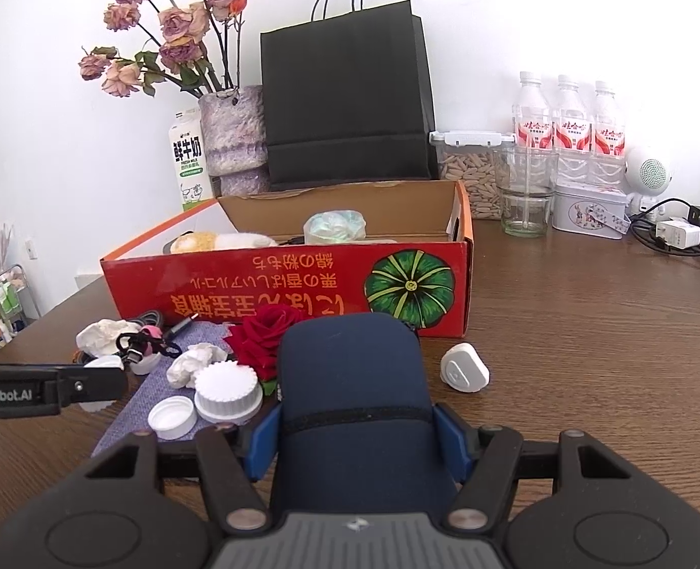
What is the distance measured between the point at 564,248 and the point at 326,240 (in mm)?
278

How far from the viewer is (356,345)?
15.2cm

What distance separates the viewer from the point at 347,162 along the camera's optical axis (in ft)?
1.78

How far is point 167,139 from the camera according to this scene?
75.7cm

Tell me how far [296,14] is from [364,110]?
0.920 ft

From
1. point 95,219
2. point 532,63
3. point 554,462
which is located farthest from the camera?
point 95,219

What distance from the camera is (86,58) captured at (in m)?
0.48

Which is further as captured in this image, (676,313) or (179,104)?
(179,104)

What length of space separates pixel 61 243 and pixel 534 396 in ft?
4.85

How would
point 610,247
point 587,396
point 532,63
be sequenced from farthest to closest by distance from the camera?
point 532,63
point 610,247
point 587,396

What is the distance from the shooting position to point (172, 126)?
0.63 metres

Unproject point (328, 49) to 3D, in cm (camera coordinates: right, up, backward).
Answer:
(-3.4, 35.1, -48.2)

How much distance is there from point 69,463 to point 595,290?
43.9 centimetres

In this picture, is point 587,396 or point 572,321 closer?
point 587,396

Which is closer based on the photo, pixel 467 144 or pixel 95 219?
pixel 467 144

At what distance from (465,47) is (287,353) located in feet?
1.91

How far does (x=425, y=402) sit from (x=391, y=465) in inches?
1.20

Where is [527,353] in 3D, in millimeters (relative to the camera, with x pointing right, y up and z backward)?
(118, -44, -228)

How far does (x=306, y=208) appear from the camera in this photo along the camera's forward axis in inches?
18.81

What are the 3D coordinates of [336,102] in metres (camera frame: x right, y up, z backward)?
(-0.021, 0.270, -0.510)

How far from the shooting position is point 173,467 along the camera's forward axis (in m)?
0.08

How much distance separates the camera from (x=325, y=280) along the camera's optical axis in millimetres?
255

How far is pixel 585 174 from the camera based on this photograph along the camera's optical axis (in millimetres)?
478
